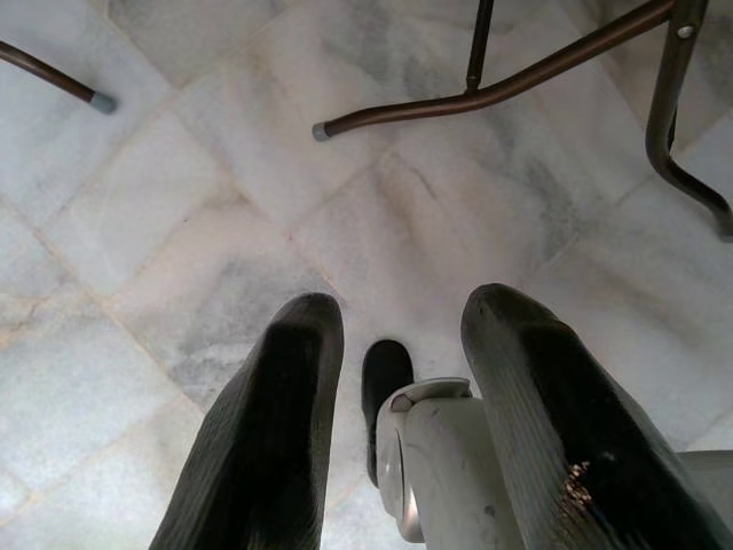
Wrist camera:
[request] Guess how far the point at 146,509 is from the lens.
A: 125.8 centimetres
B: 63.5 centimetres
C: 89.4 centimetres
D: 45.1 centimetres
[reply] B: 63.5 centimetres
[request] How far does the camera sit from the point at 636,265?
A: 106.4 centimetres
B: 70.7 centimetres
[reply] B: 70.7 centimetres
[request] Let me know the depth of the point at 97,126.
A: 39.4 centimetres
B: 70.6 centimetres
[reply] B: 70.6 centimetres
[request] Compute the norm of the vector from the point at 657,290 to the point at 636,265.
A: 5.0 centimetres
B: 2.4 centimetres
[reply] A: 5.0 centimetres
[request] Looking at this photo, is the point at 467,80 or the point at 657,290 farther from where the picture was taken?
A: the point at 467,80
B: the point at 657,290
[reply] B: the point at 657,290
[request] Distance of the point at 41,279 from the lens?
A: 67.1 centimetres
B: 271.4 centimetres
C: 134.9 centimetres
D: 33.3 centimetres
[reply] A: 67.1 centimetres
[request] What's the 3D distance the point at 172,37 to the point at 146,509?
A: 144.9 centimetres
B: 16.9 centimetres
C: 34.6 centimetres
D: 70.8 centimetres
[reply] D: 70.8 centimetres
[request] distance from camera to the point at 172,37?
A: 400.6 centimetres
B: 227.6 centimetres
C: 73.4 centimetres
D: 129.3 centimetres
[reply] C: 73.4 centimetres
